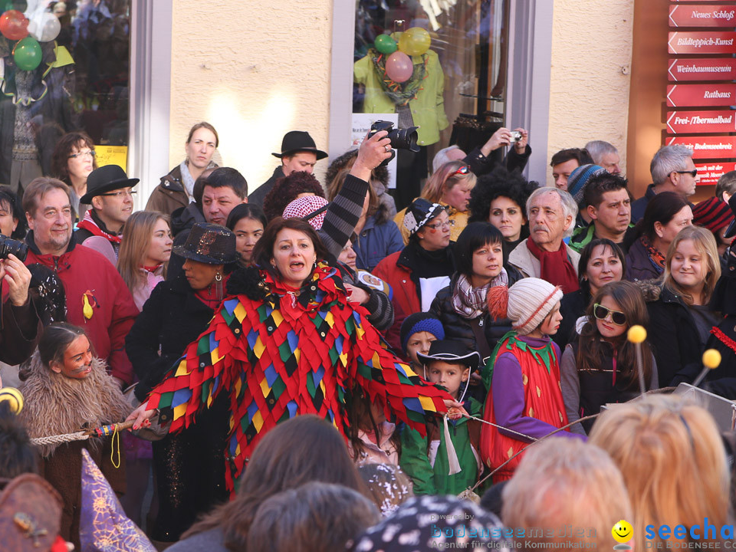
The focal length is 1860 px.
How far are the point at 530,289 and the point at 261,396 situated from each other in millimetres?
1643

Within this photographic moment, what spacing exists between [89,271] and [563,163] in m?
5.25

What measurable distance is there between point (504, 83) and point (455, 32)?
0.57 m

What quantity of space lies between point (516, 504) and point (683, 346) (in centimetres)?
519

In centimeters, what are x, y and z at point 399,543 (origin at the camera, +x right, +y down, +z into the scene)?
(6, 51, 358)

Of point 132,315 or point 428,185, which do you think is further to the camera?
point 428,185

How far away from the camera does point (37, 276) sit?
8.46 m

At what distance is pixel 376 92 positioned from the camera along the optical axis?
14805mm

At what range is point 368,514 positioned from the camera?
4.04 m

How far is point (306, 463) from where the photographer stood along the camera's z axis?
4587 mm

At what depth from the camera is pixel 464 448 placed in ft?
28.3

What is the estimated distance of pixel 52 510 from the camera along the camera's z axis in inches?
146

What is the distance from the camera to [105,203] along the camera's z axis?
11.2m

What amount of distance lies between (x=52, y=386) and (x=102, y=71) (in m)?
6.24

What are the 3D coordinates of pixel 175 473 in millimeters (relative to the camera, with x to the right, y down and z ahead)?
(-920, 946, 8934)

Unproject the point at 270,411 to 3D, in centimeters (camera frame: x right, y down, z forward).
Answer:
(-40, 56, 770)

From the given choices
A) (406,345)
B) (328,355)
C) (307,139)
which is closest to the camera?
(328,355)

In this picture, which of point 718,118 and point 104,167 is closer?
point 104,167

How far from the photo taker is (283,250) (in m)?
7.84

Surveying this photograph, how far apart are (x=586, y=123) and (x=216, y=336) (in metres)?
7.83

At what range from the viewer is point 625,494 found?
13.7 feet

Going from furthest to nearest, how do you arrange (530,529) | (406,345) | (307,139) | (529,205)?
(307,139) → (529,205) → (406,345) → (530,529)

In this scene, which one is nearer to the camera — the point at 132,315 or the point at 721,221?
the point at 132,315
